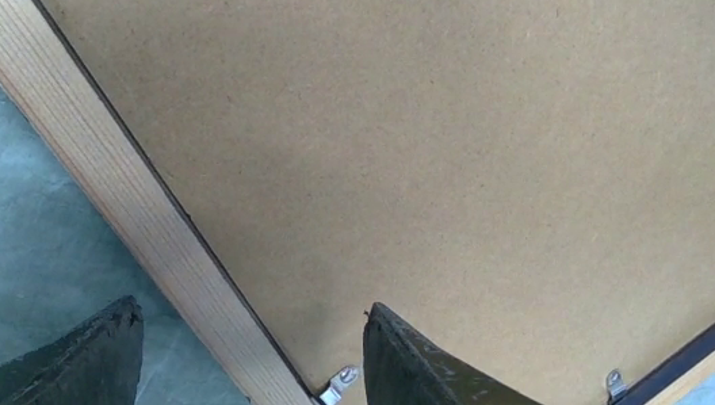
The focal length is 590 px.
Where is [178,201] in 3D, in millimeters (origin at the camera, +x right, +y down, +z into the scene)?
(-48, 0, 151)

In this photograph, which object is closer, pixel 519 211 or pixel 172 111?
pixel 172 111

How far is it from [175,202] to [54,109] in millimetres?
38

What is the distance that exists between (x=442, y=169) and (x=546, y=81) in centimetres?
4.1

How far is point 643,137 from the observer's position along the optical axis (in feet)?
0.717

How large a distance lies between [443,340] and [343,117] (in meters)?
0.095

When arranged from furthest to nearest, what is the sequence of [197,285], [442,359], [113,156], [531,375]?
1. [531,375]
2. [197,285]
3. [113,156]
4. [442,359]

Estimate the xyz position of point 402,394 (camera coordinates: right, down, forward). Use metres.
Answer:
(0.007, 0.032, 0.097)

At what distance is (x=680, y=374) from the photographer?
0.283m

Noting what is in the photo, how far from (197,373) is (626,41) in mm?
170

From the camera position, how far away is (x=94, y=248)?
0.149 m

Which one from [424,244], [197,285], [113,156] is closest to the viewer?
[113,156]

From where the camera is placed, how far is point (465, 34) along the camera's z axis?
169 millimetres

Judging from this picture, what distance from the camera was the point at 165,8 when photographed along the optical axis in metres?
0.132

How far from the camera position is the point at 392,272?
7.51 inches

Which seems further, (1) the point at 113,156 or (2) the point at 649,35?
(2) the point at 649,35

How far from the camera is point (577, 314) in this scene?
0.239 metres

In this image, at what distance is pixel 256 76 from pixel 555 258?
0.132m

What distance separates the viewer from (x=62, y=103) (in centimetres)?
12.2

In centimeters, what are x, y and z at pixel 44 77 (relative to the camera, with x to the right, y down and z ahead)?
(-6.7, -2.7, 11.8)

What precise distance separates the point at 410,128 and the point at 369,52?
0.026m

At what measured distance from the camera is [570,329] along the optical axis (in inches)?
9.49
